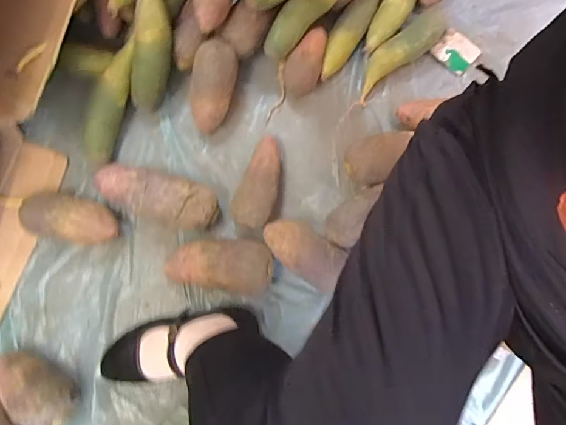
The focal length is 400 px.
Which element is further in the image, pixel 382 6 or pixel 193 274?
pixel 382 6

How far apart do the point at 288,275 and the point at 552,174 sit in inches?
18.03

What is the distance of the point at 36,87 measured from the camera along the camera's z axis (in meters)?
0.611

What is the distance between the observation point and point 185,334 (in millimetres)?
547

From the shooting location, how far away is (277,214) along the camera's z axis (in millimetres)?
688

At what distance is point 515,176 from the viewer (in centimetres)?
27.9

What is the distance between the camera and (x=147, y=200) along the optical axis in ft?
2.031

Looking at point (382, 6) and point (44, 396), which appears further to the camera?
point (382, 6)

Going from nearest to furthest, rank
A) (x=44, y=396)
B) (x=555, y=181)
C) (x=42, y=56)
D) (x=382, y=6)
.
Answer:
(x=555, y=181) < (x=44, y=396) < (x=42, y=56) < (x=382, y=6)

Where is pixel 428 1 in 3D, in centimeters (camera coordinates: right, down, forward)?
(26.9, -39.0, 74.1)

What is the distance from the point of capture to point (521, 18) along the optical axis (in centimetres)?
74.7

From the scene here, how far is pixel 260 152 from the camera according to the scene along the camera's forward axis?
2.128 ft

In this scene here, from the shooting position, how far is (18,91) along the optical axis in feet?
2.009

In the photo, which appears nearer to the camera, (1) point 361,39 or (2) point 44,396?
(2) point 44,396

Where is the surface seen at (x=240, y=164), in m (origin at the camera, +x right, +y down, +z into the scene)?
(-0.074, -0.083, 0.694)

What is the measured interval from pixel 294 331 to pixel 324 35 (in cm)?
48.4

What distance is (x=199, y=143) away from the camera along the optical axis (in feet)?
2.322

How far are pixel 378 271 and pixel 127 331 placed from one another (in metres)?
0.473

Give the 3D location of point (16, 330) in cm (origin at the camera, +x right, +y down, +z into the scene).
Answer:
(-41.8, 18.5, 62.8)

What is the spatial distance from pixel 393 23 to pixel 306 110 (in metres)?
0.218

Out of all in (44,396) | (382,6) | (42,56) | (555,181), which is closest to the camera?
(555,181)

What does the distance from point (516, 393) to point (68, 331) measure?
68.5 cm

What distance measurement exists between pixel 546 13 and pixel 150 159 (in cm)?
78.0
